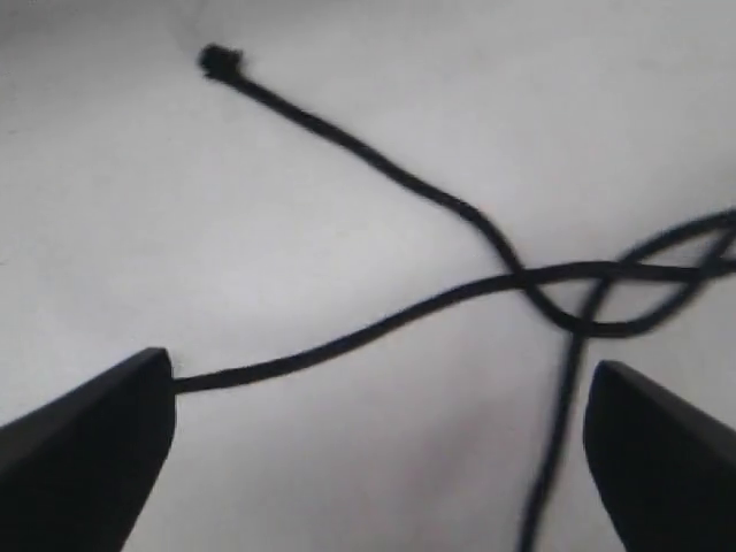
Question: What is the distance between the camera and the spot at pixel (510, 165)? (in cm)
Answer: 26.4 centimeters

Question: What's the z-distance of the spot at pixel (135, 465) from the camera? (in cm)
Answer: 10.4 centimeters

Question: Give an estimate of the distance between the spot at pixel (430, 392) and the spot at pixel (135, 465). (in cm)
Answer: 15.8 centimeters

